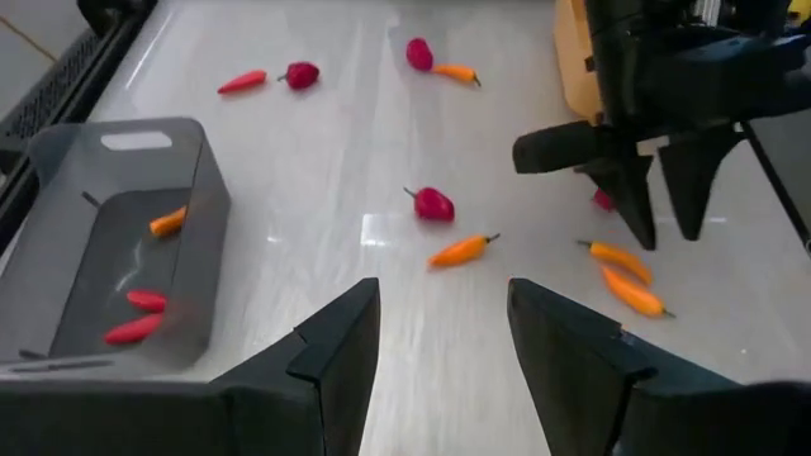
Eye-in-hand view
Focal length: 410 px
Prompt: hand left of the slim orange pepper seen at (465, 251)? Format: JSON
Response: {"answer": true}

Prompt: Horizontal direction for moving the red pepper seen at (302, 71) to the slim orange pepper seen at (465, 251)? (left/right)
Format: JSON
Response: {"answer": "right"}

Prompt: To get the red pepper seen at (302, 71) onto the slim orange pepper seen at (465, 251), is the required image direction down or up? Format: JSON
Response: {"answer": "down"}

